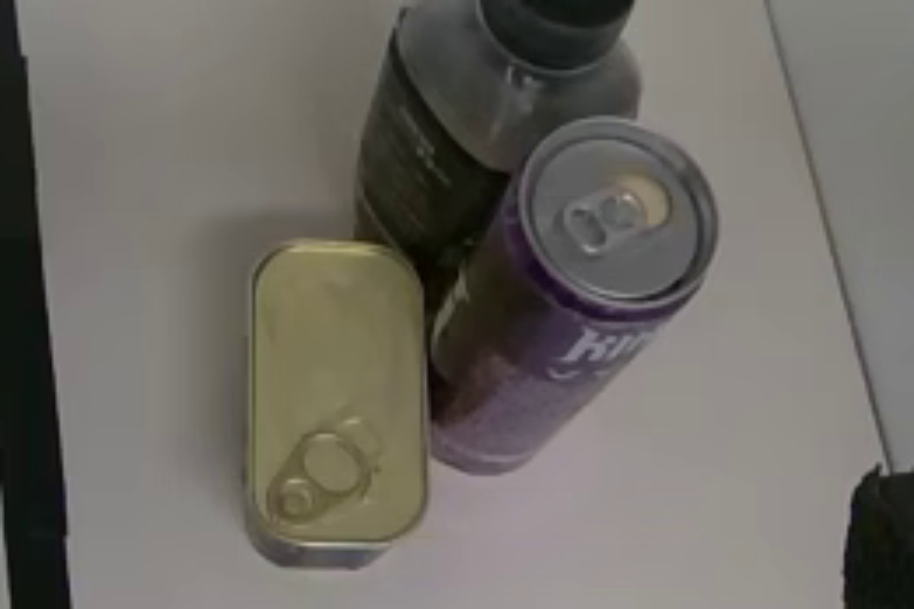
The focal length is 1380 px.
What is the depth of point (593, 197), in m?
0.355
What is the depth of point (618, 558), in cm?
48.8
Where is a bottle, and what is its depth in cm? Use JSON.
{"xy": [485, 89], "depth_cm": 38.1}
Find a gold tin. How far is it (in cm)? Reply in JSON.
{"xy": [337, 383], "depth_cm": 43.3}
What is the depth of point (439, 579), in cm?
47.1
